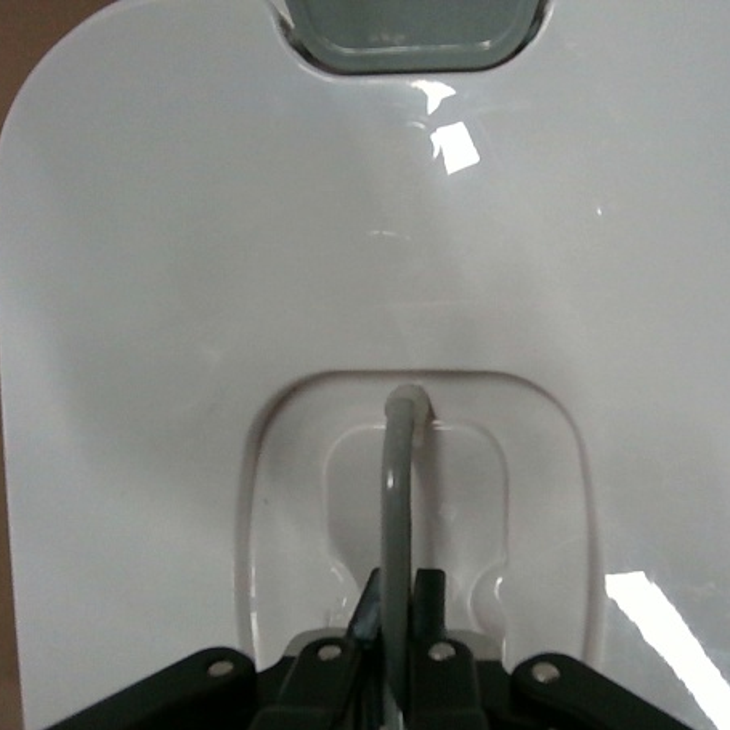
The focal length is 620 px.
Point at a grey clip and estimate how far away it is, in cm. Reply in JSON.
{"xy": [406, 32], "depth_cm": 14.8}
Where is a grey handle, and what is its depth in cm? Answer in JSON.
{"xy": [395, 482], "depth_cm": 14.8}
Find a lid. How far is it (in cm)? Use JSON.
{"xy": [406, 241], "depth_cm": 15.6}
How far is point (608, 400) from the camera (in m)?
0.16
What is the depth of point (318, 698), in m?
0.10
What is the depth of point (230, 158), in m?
0.16
